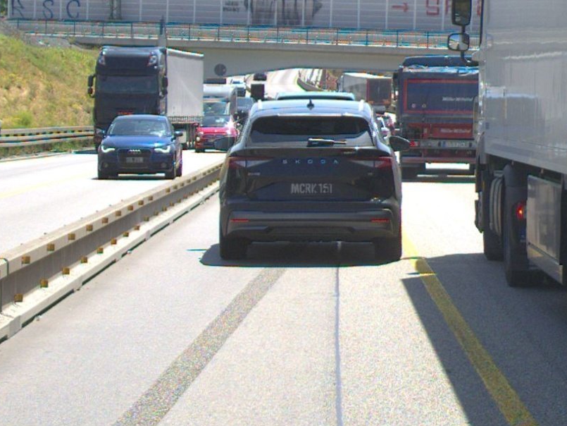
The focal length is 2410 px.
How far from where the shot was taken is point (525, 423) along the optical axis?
11.5 m

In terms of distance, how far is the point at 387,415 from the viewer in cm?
1188

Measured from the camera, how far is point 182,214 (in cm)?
3027

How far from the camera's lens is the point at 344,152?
2288 centimetres

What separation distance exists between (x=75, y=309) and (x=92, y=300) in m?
1.38

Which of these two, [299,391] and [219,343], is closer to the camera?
[299,391]

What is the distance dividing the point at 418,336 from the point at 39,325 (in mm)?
2523

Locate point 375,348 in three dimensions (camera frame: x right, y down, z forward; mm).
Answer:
(584, 843, 15237)

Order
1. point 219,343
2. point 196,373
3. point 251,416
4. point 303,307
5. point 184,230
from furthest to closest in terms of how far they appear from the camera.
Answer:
point 184,230
point 303,307
point 219,343
point 196,373
point 251,416

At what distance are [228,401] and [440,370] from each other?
6.45 ft

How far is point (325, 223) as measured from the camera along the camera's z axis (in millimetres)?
22864

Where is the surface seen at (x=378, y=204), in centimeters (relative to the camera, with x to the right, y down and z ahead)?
(90, -8, 2288)

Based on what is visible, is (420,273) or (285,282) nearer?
(285,282)

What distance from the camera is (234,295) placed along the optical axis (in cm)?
1930

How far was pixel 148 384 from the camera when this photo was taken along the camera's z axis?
13166mm

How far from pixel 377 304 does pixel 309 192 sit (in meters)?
4.55

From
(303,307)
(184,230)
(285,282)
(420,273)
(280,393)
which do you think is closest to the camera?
(280,393)

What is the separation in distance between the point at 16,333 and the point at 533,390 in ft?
11.9

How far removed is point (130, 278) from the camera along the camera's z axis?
21071 mm

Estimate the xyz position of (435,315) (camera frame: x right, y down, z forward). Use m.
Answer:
(1.10, 0.74, 17.53)

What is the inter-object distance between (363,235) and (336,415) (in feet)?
36.7

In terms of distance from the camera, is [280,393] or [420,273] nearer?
[280,393]

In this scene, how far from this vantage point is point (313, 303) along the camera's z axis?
60.8 ft
